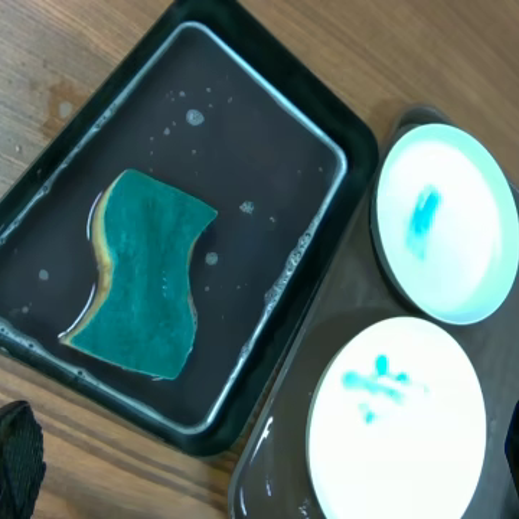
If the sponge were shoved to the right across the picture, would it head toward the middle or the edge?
The middle.
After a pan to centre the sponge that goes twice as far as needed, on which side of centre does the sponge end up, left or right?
Right.
